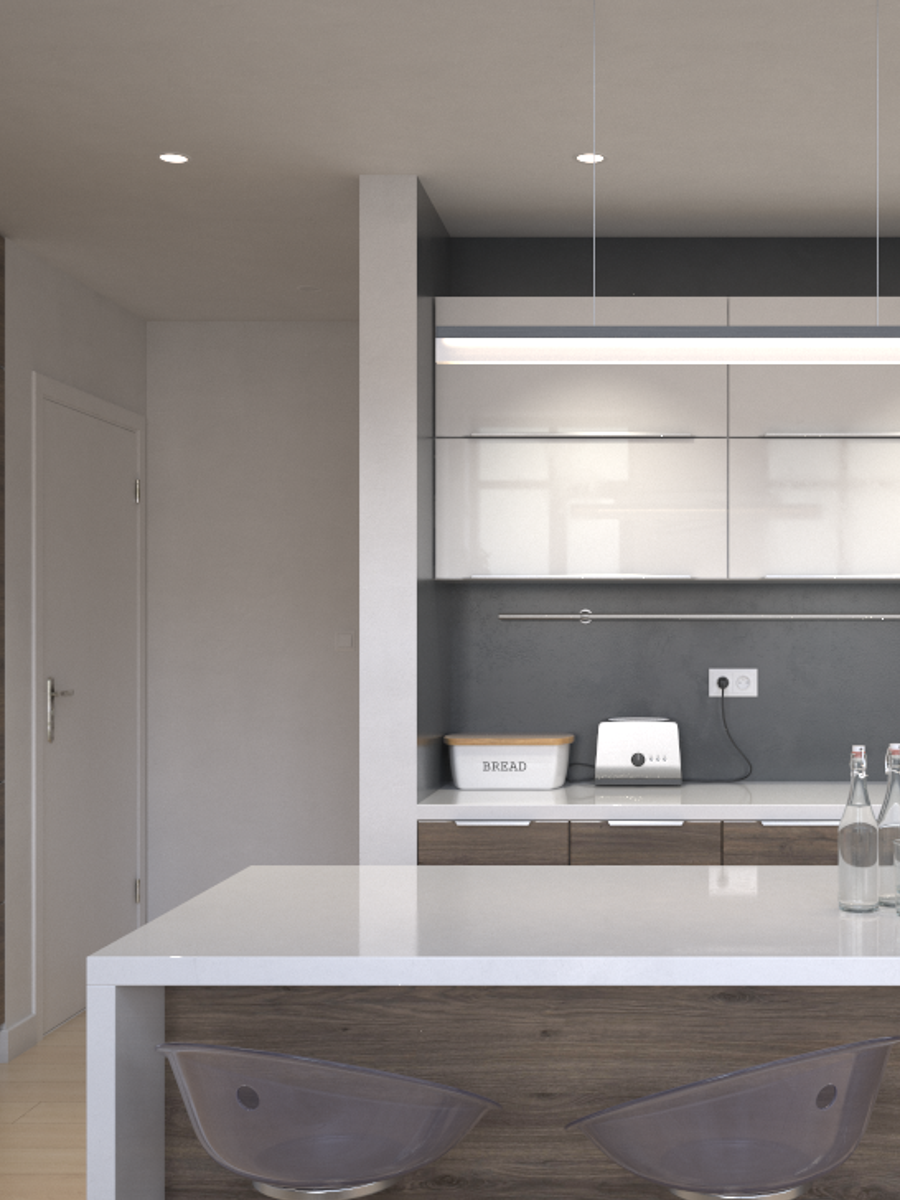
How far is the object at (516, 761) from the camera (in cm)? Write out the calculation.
Edges: (450, 761), (568, 761)
Actual size ≈ 34.6 cm
Size in pixels = 568 − 450 = 118 px
Focal length ≈ 1460 px
Distance = focal length × actual size ÷ size in pixels = 1460 × 34.6 ÷ 118 = 428.1 cm
